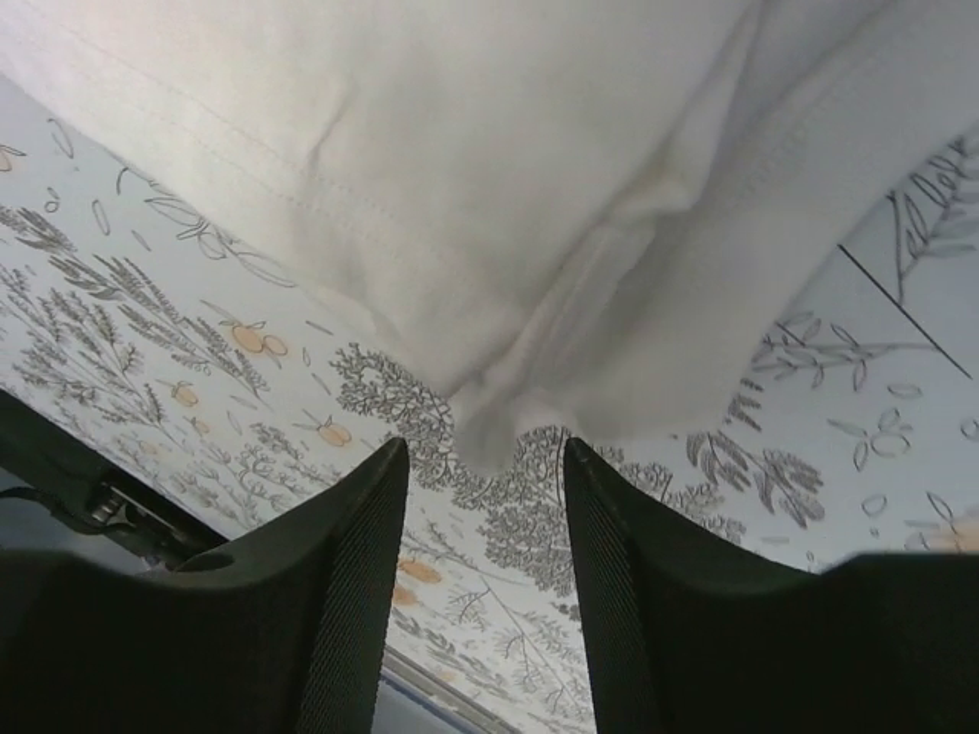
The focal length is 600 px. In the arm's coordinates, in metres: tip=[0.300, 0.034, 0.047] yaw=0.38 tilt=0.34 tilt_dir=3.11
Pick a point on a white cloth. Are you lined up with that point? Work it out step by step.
White cloth: at (467, 168)
Going straight down, the gripper lands at: (516, 376)
Gap right in the image ~ -0.007 m
Gap up in the image ~ 0.067 m
Image right, in the arm's axes = (cos(yaw), sin(yaw)) = (cos(0.38), sin(0.38)) = (0.929, 0.371)
Image up, in the arm's axes = (-sin(yaw), cos(yaw)) = (-0.371, 0.929)
Move = gap right * image right + gap up * image up = -0.007 * (0.929, 0.371) + 0.067 * (-0.371, 0.929) = (-0.031, 0.060) m
Goal = tip + move = (0.300, 0.034) + (-0.031, 0.060) = (0.269, 0.094) m
Length of the move = sqrt((-0.031)**2 + 0.060**2) = 0.068 m
Lined up (within 0.02 m)? 0.068 >= 0.02, so no
